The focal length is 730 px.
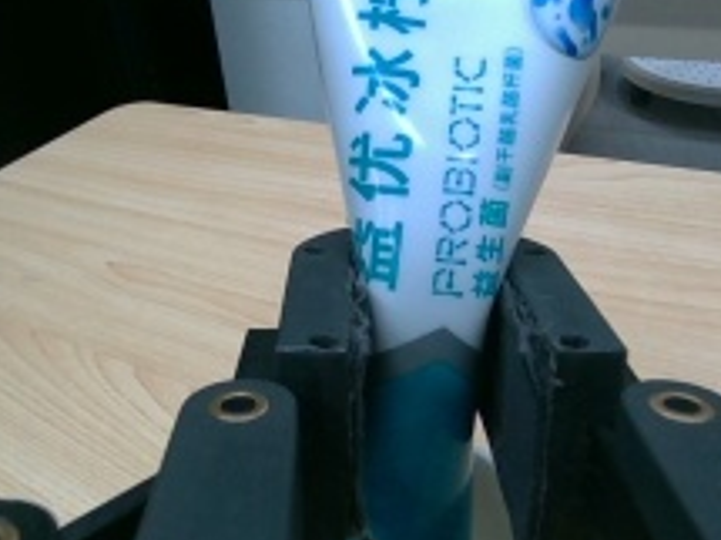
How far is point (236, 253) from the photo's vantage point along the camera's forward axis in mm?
358

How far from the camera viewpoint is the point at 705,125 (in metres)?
1.684

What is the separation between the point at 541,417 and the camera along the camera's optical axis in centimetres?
7.8

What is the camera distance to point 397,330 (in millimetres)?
91

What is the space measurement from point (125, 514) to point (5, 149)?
4.982 ft

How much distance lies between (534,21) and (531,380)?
0.039m

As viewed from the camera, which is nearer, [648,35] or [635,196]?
[635,196]

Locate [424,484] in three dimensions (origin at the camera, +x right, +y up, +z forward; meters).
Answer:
(0.008, -0.027, 0.093)

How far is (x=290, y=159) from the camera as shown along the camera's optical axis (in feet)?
1.450

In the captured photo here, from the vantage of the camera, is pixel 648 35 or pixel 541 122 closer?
pixel 541 122

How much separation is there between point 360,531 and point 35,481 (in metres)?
0.202

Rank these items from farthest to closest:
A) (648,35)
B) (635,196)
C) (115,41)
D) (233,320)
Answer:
(115,41) > (648,35) > (635,196) > (233,320)

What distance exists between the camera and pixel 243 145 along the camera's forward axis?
464 millimetres

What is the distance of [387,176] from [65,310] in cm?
28.5

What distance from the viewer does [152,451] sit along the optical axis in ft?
0.842

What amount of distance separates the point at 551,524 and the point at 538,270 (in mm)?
31

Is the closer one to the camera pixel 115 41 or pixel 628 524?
pixel 628 524

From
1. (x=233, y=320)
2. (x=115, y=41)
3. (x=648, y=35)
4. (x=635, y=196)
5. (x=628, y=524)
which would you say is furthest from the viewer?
(x=115, y=41)

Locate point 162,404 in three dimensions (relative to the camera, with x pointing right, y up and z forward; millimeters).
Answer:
(-74, -50, 275)

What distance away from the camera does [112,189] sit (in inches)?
17.00

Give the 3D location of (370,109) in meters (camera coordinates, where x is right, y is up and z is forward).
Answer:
(0.001, 0.018, 0.083)

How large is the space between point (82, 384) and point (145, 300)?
0.181ft

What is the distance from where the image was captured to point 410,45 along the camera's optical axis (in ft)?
0.262
